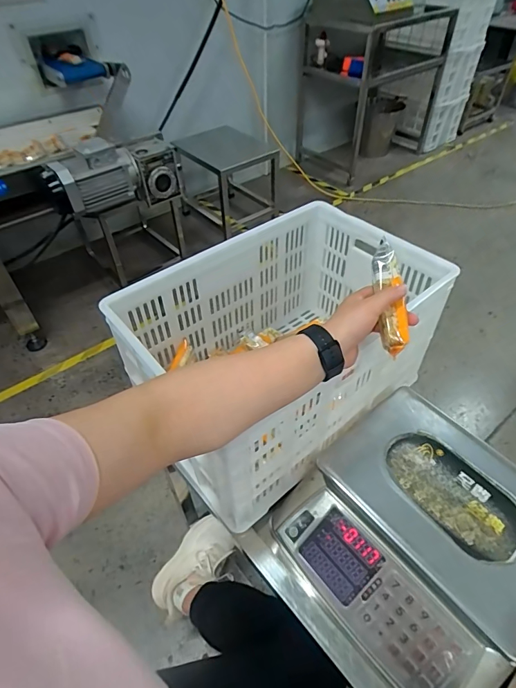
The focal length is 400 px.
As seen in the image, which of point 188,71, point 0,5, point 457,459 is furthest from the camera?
point 188,71

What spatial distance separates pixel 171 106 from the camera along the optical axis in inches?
76.00

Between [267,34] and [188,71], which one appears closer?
[188,71]

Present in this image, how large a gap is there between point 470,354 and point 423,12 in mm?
1907

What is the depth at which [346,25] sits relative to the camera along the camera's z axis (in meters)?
1.97

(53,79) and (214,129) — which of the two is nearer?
(53,79)

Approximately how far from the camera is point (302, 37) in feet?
7.18

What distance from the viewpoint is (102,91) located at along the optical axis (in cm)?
158.8

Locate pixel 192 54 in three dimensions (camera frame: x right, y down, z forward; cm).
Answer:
(-30.5, -134.9, 186.3)

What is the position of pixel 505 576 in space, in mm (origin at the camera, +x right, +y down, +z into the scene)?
(307, 289, 496)

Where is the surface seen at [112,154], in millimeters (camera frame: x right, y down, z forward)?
(-452, -587, 1241)

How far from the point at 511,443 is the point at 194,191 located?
195.5cm

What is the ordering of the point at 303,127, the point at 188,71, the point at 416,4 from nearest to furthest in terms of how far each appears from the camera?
the point at 188,71 < the point at 416,4 < the point at 303,127

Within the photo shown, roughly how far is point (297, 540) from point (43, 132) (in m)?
1.69

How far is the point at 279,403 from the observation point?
41.9 cm

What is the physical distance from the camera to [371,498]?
57.2cm

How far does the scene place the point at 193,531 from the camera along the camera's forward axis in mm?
926

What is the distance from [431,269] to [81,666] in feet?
2.07

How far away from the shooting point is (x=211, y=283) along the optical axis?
2.225 ft

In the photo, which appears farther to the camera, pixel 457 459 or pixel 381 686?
pixel 457 459

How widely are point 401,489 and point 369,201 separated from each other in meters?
2.08

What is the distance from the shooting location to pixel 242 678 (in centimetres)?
55.3

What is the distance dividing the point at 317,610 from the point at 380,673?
99 mm
